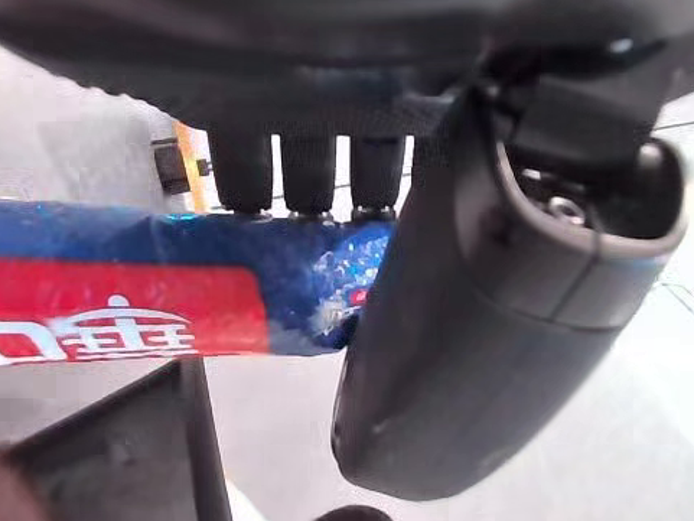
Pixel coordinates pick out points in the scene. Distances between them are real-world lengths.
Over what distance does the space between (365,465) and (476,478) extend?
0.074 ft

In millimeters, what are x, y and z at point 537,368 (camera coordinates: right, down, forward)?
(27, 16, 60)

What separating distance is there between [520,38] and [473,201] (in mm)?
19

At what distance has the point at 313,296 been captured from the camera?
113 mm

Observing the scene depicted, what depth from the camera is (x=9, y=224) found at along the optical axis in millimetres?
101

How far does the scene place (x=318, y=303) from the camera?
11.3 cm

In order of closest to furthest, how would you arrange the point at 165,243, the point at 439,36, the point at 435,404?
the point at 439,36 → the point at 435,404 → the point at 165,243

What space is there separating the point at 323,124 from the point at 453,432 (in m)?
0.055

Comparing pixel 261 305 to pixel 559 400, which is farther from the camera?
pixel 261 305

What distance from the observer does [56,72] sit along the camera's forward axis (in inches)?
2.45

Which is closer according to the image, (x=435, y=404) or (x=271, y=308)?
(x=435, y=404)

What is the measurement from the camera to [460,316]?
0.194 feet

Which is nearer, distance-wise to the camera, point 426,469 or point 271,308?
point 426,469

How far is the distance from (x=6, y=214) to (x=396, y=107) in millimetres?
99

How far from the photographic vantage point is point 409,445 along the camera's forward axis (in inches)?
3.08

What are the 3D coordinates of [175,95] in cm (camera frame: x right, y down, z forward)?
(-2.5, -2.4, 6.3)

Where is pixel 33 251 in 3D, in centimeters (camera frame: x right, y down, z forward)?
(-7.1, -0.2, 9.8)

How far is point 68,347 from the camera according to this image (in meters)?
0.107

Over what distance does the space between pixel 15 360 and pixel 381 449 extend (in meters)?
0.097

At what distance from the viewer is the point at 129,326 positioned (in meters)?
0.106

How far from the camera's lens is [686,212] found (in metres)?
0.050

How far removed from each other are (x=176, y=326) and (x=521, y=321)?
0.084 m

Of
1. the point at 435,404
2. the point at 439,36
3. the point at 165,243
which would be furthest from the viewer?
the point at 165,243
